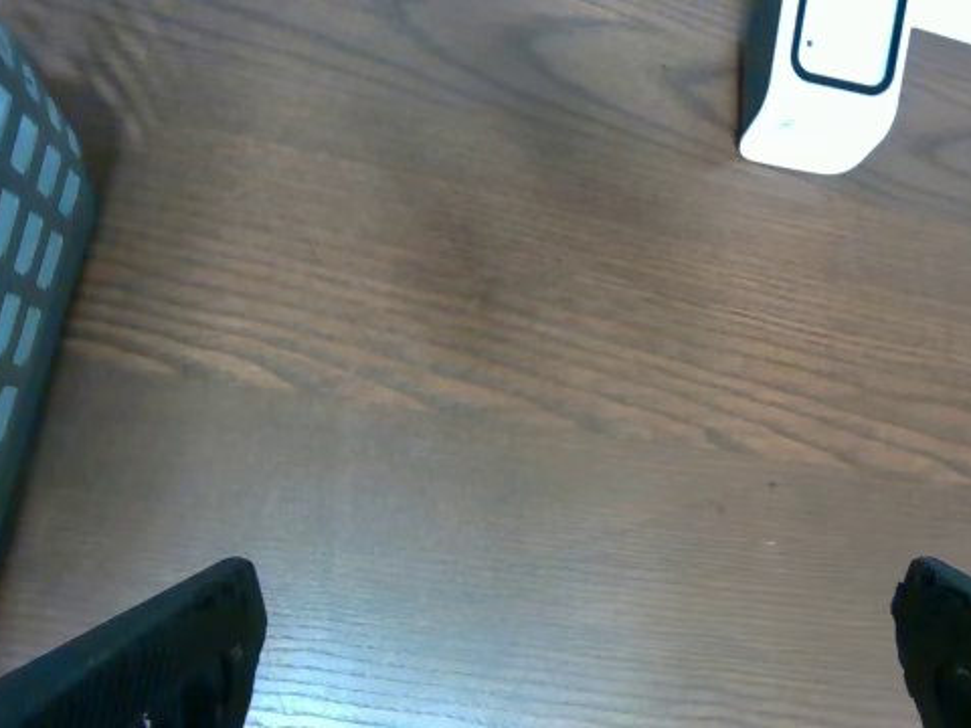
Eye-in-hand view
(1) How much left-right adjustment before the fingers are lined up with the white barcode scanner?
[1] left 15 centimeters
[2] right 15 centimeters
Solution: 2
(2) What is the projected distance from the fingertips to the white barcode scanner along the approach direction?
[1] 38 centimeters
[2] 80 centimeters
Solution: 1
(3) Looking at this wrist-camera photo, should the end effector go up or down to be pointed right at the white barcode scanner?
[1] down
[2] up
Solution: 2
